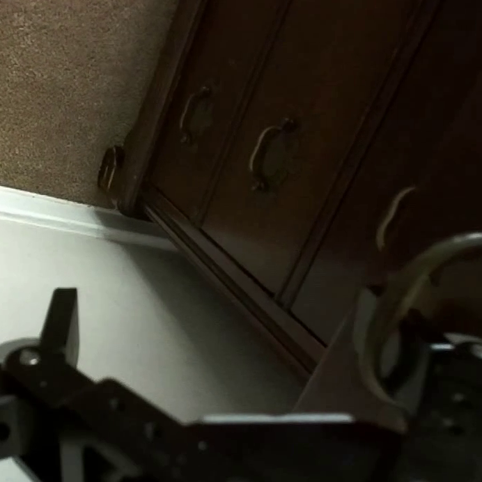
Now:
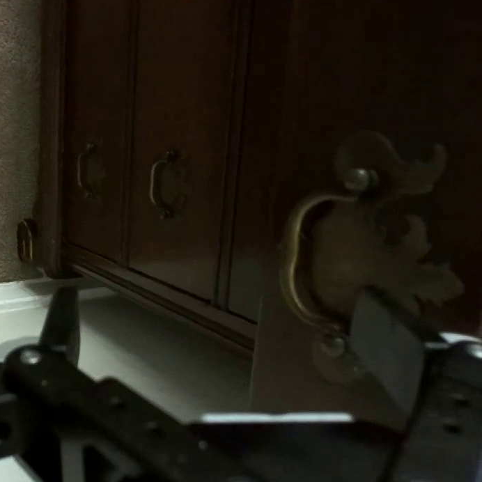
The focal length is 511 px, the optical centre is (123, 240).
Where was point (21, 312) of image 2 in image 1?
[81, 237]
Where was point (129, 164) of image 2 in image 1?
[240, 119]
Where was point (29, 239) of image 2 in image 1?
[113, 167]
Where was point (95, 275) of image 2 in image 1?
[164, 225]
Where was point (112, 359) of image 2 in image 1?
[152, 315]
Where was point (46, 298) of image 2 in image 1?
[108, 232]
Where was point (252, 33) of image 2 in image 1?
[443, 4]
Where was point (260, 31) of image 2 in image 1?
[455, 4]
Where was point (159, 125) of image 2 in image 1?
[288, 86]
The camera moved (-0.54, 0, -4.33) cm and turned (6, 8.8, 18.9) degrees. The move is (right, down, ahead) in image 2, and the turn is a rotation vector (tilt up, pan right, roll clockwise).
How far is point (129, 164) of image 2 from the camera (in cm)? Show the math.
Same point in image 1: (240, 119)
Lens distortion: small
Corrected for the turn = (240, 119) rotated by (-6, -8.8, -18.9) degrees = (124, 158)
Disparity in y = 158 − 164 = -6 px, too small to triangulate
Estimated depth ≈ 60.9 cm
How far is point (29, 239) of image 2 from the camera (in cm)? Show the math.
Same point in image 1: (113, 167)
Lens distortion: small
Corrected for the turn = (113, 167) rotated by (-6, -8.8, -18.9) degrees = (21, 239)
Disparity in x = 21 − 29 = -8 px, too small to triangulate
Estimated depth ≈ 82.4 cm
